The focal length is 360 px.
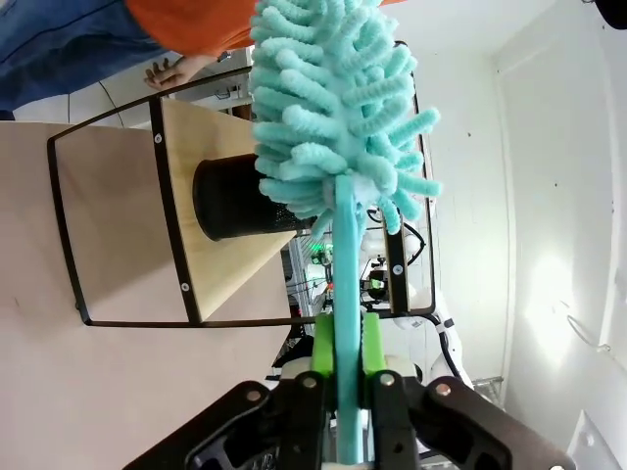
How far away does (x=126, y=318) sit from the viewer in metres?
0.408

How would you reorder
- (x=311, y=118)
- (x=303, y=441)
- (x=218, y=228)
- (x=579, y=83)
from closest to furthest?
(x=303, y=441), (x=311, y=118), (x=218, y=228), (x=579, y=83)

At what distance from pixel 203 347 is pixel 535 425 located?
11.874ft

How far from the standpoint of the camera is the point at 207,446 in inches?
3.07

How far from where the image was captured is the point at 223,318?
68.6 cm

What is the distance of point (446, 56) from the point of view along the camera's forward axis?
297.3 centimetres

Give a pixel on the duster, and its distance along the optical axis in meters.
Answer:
(333, 109), 0.124 meters

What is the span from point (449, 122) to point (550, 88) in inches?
47.59

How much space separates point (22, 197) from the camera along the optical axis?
10.26 inches

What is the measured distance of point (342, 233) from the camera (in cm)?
12.2

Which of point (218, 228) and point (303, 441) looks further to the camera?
point (218, 228)

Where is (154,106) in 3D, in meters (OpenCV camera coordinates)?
(-0.135, -0.113, 0.264)

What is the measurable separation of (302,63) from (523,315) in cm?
380.1

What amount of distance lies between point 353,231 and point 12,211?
1.067 ft

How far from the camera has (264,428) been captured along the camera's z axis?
0.093 m

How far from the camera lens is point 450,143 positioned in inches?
126.27

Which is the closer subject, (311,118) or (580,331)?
(311,118)

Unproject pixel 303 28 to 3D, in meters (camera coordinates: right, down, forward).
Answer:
(-0.004, -0.084, 0.124)
